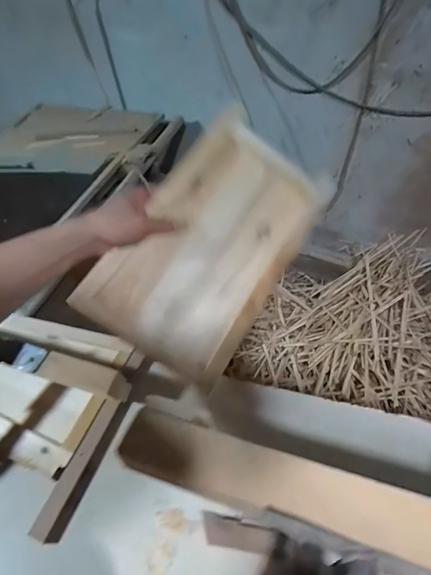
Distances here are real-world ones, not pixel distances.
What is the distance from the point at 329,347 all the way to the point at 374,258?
1.342 ft

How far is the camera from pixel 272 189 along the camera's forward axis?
522mm

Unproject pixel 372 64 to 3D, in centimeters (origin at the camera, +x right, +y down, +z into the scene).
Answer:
(76.2, -108.4, 171.1)

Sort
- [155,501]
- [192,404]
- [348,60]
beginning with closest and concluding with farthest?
[192,404] → [155,501] → [348,60]

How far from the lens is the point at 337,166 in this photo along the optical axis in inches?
71.99

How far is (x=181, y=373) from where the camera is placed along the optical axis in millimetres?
497

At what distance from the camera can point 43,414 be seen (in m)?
0.630

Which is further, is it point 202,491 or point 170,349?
point 170,349

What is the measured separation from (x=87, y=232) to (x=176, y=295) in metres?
0.154

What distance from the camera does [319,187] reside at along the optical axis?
1836mm

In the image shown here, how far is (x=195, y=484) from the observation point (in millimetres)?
323

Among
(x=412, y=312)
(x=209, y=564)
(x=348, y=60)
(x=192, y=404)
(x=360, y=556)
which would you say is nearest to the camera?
(x=360, y=556)

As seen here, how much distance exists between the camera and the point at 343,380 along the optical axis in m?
1.124

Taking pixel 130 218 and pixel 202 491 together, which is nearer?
pixel 202 491

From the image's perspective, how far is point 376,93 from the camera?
1669 mm

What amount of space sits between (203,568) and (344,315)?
35.93 inches

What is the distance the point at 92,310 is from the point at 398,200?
1905 mm

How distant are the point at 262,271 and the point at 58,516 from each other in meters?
0.479

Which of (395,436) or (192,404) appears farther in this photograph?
(395,436)

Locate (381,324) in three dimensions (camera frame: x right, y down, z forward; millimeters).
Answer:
(547, 122, 1157)

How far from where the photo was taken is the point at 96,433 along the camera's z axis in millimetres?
586

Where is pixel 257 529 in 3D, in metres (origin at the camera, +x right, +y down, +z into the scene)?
(0.058, 0.337, 0.491)

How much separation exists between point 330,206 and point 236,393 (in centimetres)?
156.5
